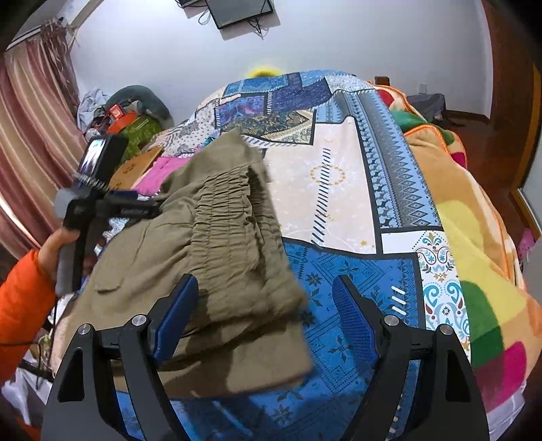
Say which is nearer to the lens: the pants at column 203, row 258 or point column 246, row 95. The pants at column 203, row 258 sits closer.
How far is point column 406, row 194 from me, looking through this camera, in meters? 0.220 meters or so.
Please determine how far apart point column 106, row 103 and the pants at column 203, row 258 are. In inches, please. Around 81.3 inches, point to point.
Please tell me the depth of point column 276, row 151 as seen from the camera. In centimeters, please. Estimated at 34.1 centimeters.
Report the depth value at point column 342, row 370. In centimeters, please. I'd estimate 11.6 centimeters.
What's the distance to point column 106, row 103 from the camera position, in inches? Approximately 48.0 inches.
